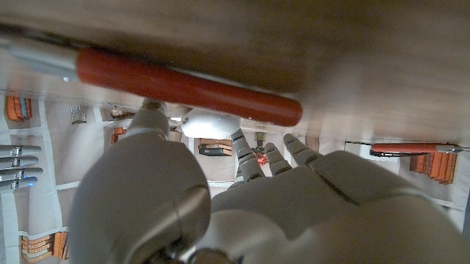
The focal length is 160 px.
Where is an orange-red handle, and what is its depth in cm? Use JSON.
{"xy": [184, 88], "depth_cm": 5.9}
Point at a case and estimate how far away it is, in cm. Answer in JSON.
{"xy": [209, 125], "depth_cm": 14.0}
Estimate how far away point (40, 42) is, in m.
0.052
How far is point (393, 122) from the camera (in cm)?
12.0
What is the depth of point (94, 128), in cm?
58.6
